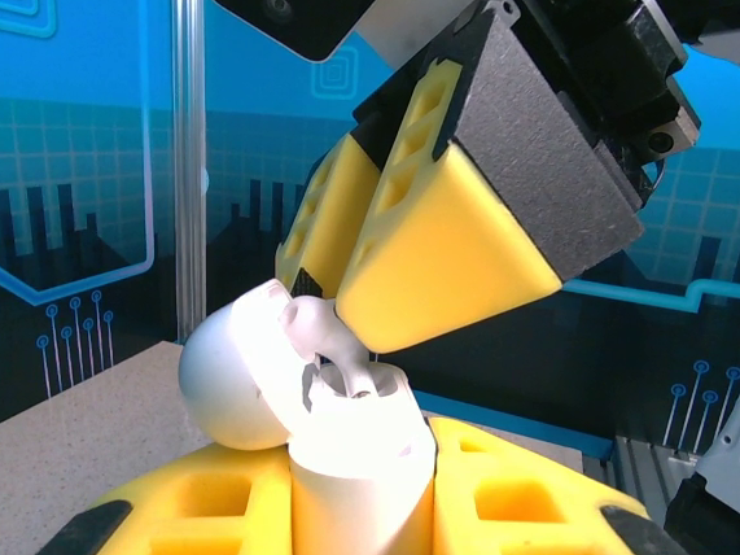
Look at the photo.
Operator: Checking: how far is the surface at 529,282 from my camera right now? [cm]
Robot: Close to 9.4 centimeters.
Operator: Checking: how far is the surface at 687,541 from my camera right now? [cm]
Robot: Close to 39.0 centimeters.
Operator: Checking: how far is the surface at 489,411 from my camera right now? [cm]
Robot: Close to 78.3 centimeters.
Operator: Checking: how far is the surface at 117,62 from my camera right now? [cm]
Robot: Close to 69.8 centimeters.
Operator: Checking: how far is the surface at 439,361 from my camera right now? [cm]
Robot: Close to 80.1 centimeters.
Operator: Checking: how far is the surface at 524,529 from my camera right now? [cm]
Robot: Close to 6.4 centimeters.
